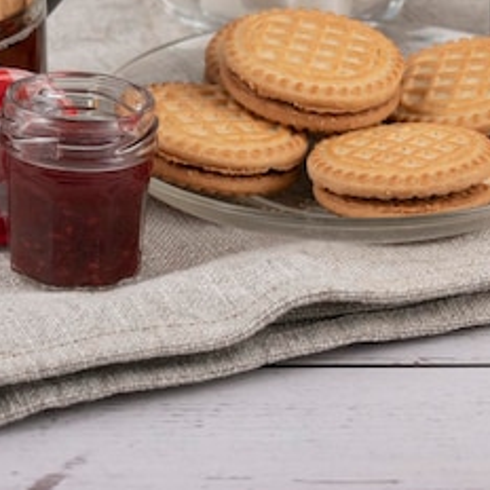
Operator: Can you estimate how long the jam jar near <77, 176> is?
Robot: 0.062 m
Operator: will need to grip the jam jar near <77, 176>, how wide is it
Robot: 0.041 m
